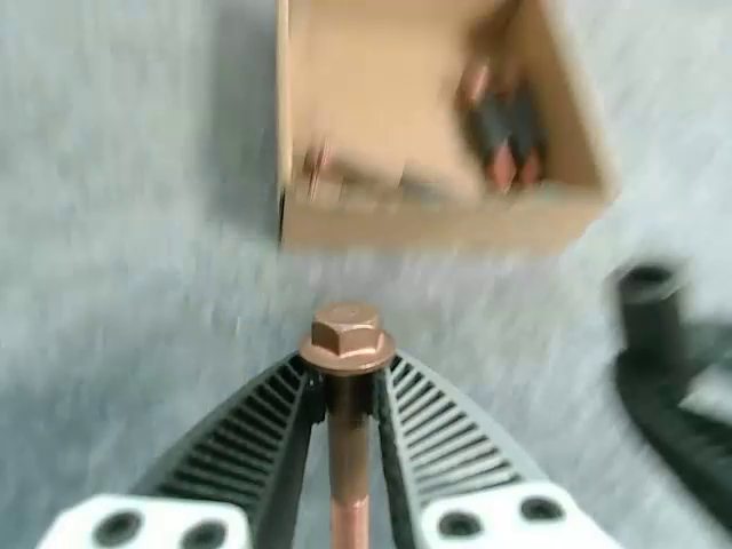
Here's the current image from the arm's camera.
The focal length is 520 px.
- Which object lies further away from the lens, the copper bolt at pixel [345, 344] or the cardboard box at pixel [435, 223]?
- The cardboard box
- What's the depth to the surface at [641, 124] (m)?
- 0.328 metres
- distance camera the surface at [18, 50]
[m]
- 0.272 metres
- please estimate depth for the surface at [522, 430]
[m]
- 0.230 metres
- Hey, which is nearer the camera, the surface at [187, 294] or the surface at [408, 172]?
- The surface at [187, 294]
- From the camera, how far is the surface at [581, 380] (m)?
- 0.246 metres
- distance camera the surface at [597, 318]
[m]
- 0.262 metres
